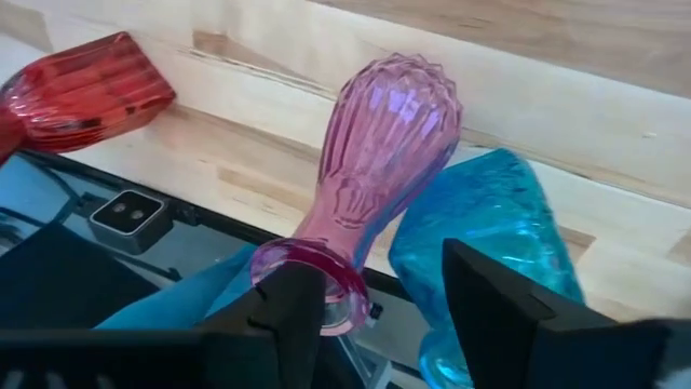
Up or down, and how much, to bring the fingers in line with the faceted red vase near (90, 93) in the wrist camera picture?
(1) 39 mm down
(2) 39 mm up
-> 2
side-to-side offset of the blue vase near (481, 205) from fingertips
(1) 44 mm to the left
(2) 44 mm to the right
-> 2
Which way to the faceted red vase near (90, 93) from the tool tip, left or right?
(1) left
(2) right
-> 1
What's the forward offset of the faceted red vase near (90, 93) from the fingertips along the tool axis?
(1) 121 mm
(2) 262 mm
-> 1
Determine the axial distance between the fingertips and the blue vase near (481, 205).
(1) 41 mm
(2) 20 mm
-> 1
